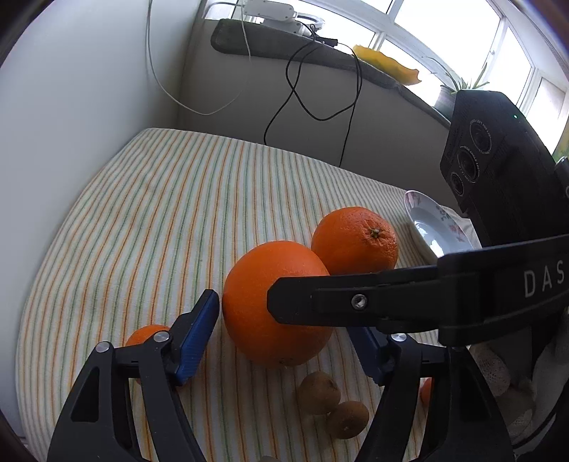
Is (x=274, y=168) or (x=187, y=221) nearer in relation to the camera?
(x=187, y=221)

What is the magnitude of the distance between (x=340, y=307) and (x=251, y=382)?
0.086 m

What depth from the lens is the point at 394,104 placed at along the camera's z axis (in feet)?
1.374

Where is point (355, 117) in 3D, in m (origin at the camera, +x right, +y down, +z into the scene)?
(0.182, -0.288, 0.454)

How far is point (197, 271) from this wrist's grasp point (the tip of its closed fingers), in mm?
63

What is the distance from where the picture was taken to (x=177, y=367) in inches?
2.44

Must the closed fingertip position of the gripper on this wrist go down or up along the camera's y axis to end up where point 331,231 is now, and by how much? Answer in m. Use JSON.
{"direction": "up", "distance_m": 0.038}

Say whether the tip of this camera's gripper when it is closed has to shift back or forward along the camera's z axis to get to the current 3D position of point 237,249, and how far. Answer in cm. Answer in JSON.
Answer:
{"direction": "forward", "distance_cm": 4.2}

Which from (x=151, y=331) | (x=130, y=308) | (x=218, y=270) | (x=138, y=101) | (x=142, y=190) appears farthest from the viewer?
(x=138, y=101)

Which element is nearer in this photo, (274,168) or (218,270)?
(218,270)

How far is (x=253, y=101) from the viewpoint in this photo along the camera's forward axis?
1.359ft

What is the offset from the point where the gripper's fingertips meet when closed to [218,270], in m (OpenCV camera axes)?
(-0.045, -0.009, 0.025)

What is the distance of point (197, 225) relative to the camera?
176mm

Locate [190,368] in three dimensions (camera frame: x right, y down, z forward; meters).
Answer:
(-0.035, 0.052, 0.068)

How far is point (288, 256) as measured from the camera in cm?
11.5

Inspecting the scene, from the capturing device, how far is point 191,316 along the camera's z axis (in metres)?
0.089

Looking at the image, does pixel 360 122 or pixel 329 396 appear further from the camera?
pixel 360 122

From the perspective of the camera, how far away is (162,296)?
127 mm

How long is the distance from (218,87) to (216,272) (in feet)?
1.386

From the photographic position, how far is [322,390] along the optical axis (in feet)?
0.330

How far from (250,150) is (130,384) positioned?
286mm

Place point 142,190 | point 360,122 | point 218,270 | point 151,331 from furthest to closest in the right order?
point 360,122 > point 142,190 > point 218,270 > point 151,331

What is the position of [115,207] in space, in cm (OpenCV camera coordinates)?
(-15.0, -2.5, 15.6)

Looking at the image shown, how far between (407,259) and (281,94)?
40.9 cm

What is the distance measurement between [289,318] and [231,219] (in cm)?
12.7

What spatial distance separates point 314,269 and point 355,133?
0.495m

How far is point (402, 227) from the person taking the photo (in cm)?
28.2
